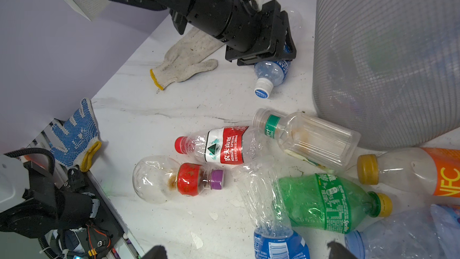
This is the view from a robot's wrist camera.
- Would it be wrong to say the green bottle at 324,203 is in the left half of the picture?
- Yes
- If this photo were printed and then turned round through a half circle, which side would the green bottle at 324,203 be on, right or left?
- Left
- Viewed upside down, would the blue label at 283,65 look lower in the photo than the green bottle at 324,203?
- Yes
